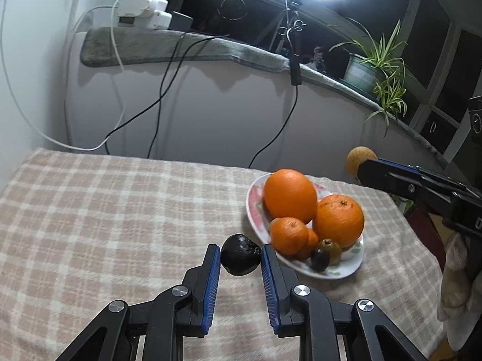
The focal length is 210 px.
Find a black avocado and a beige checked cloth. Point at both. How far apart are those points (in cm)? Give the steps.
Black avocado: at (240, 255), depth ~ 12.0 cm
Beige checked cloth: at (107, 215), depth ~ 20.9 cm
Offset across the image ~ 15.6 cm
Depth offset = 20.9 - 12.0 = 8.9 cm
Total distance = sqrt(offset across the image**2 + depth offset**2) = sqrt(15.6**2 + 8.9**2) = 18.0 cm
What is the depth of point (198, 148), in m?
0.49
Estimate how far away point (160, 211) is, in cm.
24.1
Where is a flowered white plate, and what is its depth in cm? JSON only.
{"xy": [257, 220], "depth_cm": 24.3}
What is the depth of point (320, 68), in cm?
99.3
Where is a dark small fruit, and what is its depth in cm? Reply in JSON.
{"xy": [320, 258], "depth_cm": 20.6}
